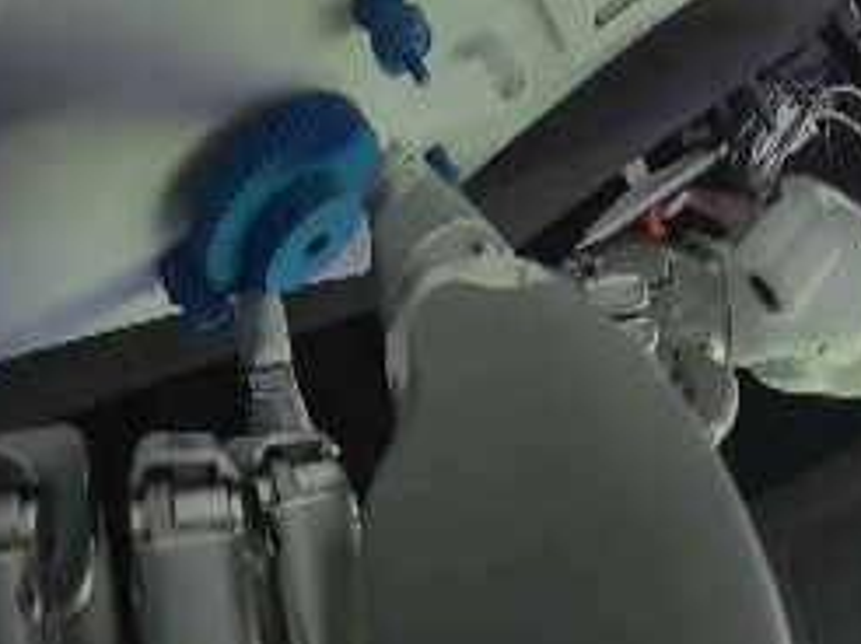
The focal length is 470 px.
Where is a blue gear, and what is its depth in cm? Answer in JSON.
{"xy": [281, 197], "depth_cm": 12.1}
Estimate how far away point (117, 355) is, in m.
0.20
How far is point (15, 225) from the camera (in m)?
0.09
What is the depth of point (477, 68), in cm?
15.0
